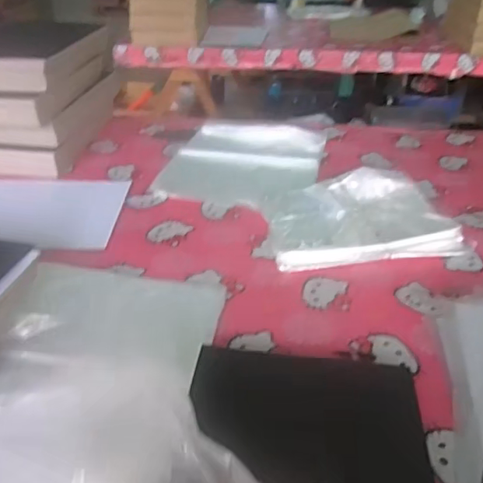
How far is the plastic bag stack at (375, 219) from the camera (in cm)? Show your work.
Edges: (270, 245), (460, 225)
Real size ≈ 34.0 cm
Apparent size = √((460 − 270)² + (245 − 225)²) = 191 px
Focal length ≈ 550 px
Depth = focal length × real size / apparent size = 550 × 34.0 / 191 = 97.9 cm
